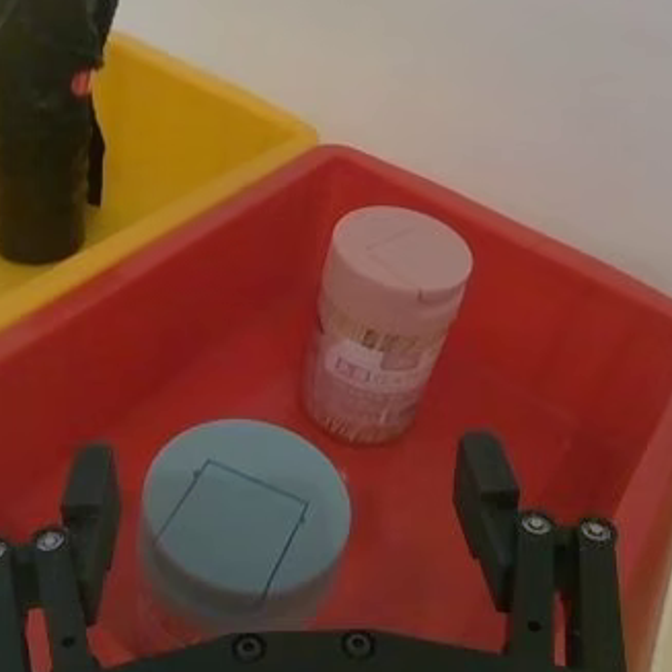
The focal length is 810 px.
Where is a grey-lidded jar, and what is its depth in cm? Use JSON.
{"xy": [241, 510], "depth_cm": 18.6}
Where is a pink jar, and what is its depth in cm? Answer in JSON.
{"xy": [385, 321], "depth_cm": 27.3}
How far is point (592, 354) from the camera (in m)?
0.32
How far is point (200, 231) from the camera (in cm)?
29.7
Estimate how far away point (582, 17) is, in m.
0.34
